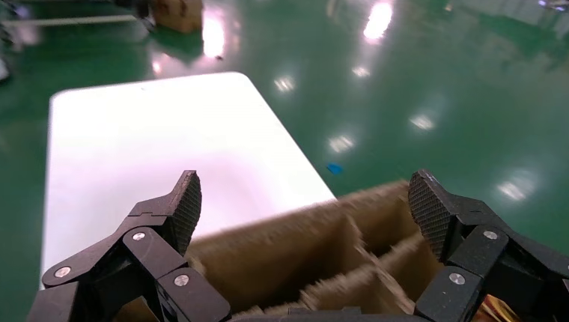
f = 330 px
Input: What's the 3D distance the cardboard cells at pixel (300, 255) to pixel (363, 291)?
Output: My estimate is 0.087 meters.
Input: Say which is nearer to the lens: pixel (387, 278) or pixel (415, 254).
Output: That would be pixel (387, 278).
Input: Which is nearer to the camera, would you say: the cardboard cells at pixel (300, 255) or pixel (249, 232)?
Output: Pixel (249, 232), I think.
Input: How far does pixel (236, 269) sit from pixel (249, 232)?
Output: approx 0.052 meters
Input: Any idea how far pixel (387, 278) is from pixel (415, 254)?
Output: About 0.078 meters.
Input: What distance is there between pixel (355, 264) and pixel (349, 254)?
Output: My estimate is 0.014 meters.
